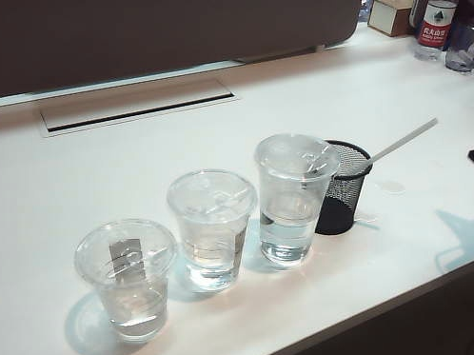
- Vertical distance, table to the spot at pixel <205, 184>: 12.5 centimeters.
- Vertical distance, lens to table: 40.5 centimeters.
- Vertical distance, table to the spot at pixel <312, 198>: 11.3 centimeters.
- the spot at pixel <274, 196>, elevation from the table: 11.2 centimeters.
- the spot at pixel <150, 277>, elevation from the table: 9.5 centimeters.
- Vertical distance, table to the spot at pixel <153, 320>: 2.9 centimeters.
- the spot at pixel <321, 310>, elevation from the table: 0.0 centimeters.
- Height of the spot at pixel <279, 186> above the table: 12.9 centimeters.
